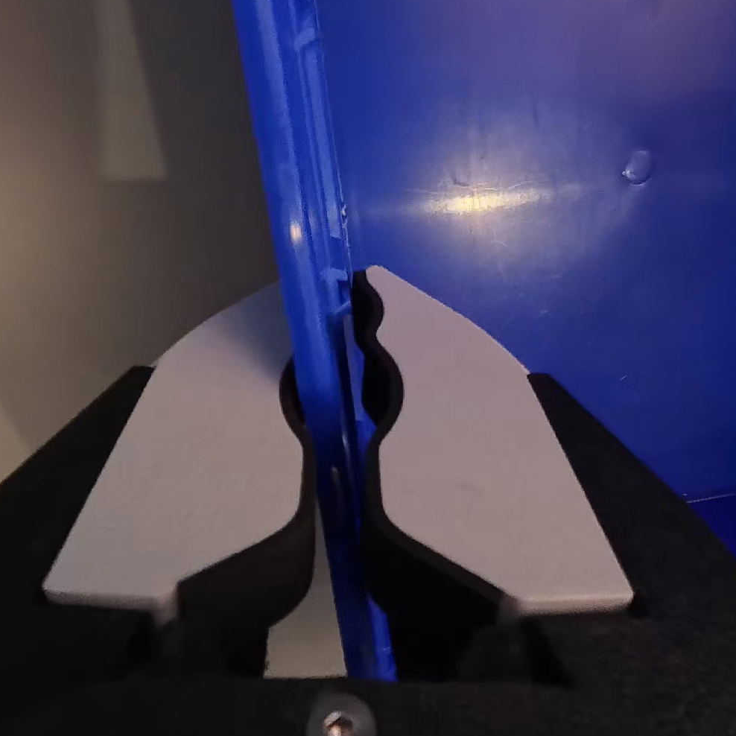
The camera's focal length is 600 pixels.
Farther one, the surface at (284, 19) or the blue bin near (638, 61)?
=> The blue bin near (638, 61)
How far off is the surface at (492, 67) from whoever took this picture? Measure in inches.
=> 6.4 inches
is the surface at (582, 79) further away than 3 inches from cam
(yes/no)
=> Yes
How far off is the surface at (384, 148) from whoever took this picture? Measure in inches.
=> 6.6 inches
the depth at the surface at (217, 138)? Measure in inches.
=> 6.5 inches
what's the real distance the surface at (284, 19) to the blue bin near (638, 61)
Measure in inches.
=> 5.1 inches
